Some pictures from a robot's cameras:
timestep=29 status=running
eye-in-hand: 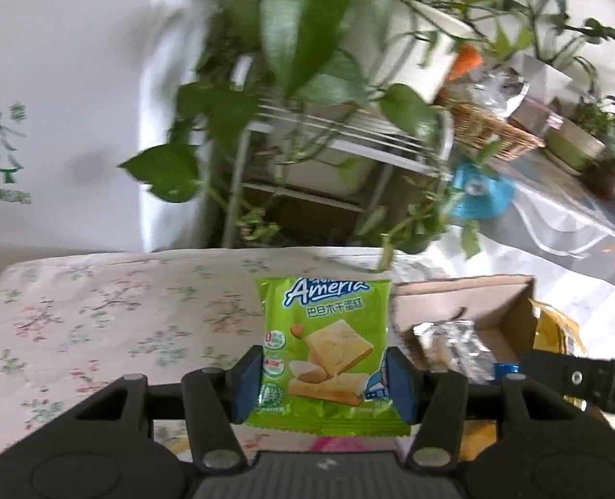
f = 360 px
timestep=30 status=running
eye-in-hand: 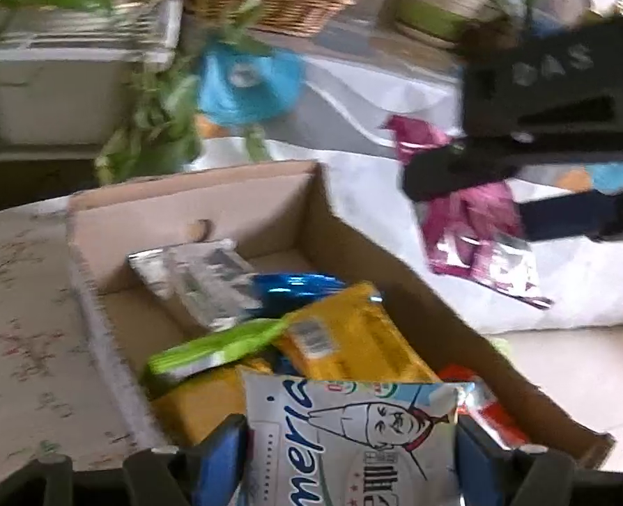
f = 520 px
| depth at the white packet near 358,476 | 4.8 inches |
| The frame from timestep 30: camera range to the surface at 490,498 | 3.8 inches |
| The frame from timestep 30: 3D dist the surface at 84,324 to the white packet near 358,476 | 9.5 inches |
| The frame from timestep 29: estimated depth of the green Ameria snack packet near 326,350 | 5.6 inches |
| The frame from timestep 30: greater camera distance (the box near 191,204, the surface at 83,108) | The surface at 83,108 |
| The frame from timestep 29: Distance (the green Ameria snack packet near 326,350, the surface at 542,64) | 27.0 inches |
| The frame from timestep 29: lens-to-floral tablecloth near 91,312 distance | 11.4 inches |
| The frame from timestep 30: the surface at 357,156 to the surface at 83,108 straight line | 13.6 inches |
